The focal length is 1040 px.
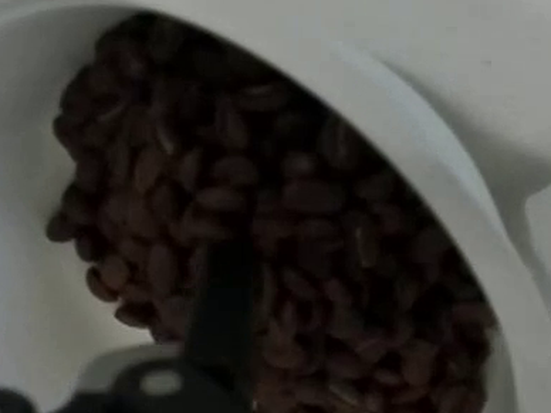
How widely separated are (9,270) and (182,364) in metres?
0.128

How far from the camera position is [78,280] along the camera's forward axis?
0.250m

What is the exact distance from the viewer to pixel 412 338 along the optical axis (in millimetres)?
201

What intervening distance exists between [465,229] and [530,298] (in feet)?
0.049

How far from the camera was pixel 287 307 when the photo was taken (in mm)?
194

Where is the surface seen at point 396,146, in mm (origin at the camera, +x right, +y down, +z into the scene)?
(17, -8, 142)

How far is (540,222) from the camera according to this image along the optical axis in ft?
0.604

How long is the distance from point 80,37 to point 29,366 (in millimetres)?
82

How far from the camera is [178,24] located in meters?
0.189

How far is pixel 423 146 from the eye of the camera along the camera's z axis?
0.464 feet

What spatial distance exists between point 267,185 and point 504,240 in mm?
55

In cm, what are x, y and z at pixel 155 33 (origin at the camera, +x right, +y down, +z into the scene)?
(-2.2, -3.2, 19.3)

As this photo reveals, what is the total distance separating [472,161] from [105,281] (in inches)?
3.69

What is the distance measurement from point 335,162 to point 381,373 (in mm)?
52

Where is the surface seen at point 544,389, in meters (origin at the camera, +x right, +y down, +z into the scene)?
(0.040, 0.027, 0.154)

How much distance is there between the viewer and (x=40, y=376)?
0.245 m

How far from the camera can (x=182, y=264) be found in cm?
20.8

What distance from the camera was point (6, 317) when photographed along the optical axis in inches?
9.48
